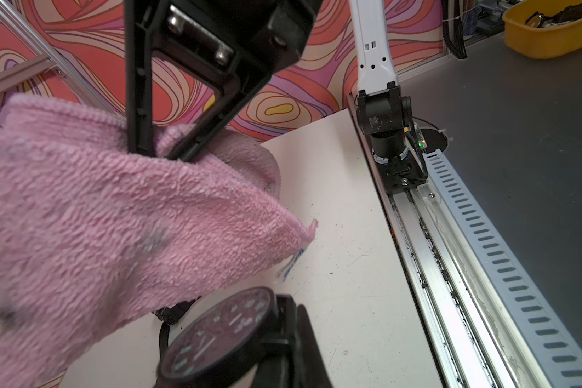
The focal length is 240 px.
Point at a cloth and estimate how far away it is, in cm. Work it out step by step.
Pixel: (115, 234)
Endpoints: (40, 98), (149, 311)
Size in the image = sqrt((149 - 40)^2 + (311 - 98)^2) = 239 px
Actual size ≈ 9.8 cm
Distance = focal length * actual size / size in the image = 240 * 9.8 / 239 = 9.8 cm
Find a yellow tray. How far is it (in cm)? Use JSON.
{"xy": [540, 43], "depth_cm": 46.1}
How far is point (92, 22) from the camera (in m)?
0.616
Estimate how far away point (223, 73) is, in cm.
12.0
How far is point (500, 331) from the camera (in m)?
0.264
